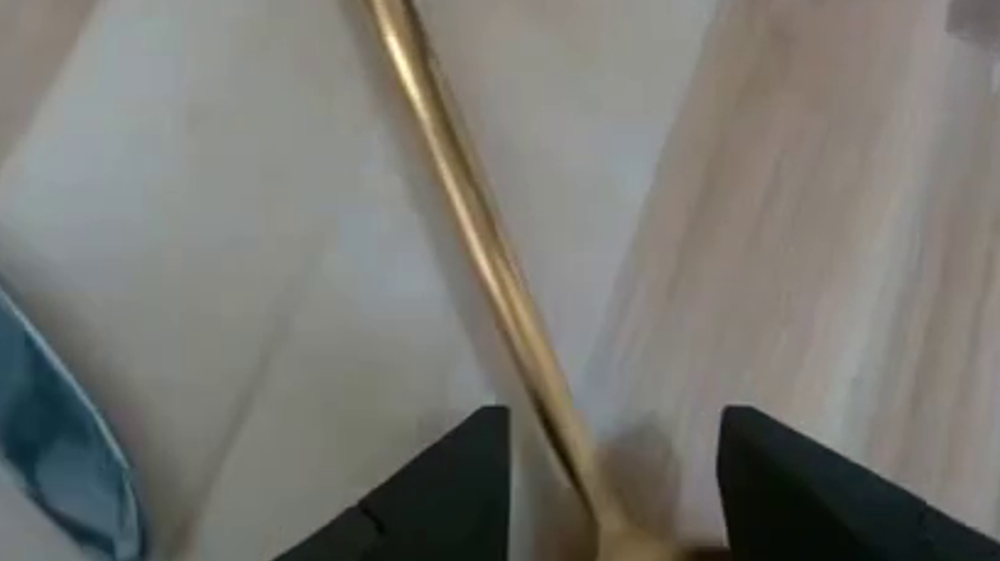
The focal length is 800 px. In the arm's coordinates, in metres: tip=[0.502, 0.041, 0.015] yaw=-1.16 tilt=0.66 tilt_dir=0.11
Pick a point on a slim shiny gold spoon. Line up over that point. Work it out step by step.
Slim shiny gold spoon: pixel (479, 216)
Going straight down, the gripper lands at: (602, 445)
Error right in the image ≈ -0.020 m
Error up in the image ≈ 0.033 m
Image right, in the arm's axes = (cos(yaw), sin(yaw)) = (cos(-1.16), sin(-1.16)) = (0.399, -0.917)
Image up, in the arm's axes = (-sin(yaw), cos(yaw)) = (0.917, 0.399)
Move = error right * image right + error up * image up = -0.020 * (0.399, -0.917) + 0.033 * (0.917, 0.399) = (0.022, 0.032) m
Goal = tip + move = (0.502, 0.041) + (0.022, 0.032) = (0.524, 0.073) m
Length of the move = sqrt(0.022^2 + 0.032^2) = 0.039 m
Lined up before moving (within 0.02 m)? 0.039 >= 0.02, so no
